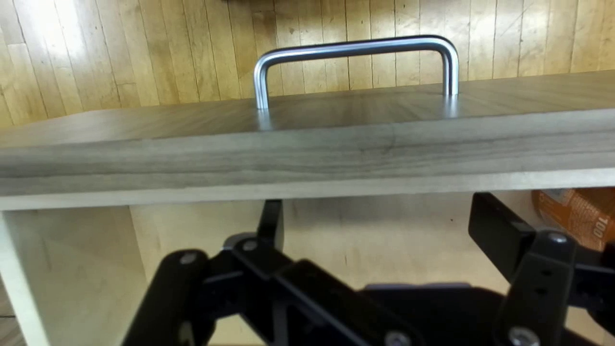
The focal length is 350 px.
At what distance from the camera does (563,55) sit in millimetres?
837

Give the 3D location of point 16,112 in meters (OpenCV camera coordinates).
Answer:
(-0.860, -0.164, 1.025)

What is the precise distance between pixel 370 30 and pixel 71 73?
82.3 cm

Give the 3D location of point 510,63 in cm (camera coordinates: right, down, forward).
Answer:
(48.7, -25.7, 85.3)

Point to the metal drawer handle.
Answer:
(355,49)

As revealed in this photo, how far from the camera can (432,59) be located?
0.868 meters

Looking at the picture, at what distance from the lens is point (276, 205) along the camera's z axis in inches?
5.73

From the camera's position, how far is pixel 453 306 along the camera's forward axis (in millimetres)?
87

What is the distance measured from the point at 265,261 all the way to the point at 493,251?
94mm

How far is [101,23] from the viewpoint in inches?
36.45

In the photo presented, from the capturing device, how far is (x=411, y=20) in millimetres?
849

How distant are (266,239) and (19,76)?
1.222 meters

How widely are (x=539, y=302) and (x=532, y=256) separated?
2.4 centimetres

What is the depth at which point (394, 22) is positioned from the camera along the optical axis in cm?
85.4

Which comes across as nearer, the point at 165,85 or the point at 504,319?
the point at 504,319

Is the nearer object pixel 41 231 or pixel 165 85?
pixel 41 231

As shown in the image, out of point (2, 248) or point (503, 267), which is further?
point (2, 248)

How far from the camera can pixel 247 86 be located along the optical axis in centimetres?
93.4
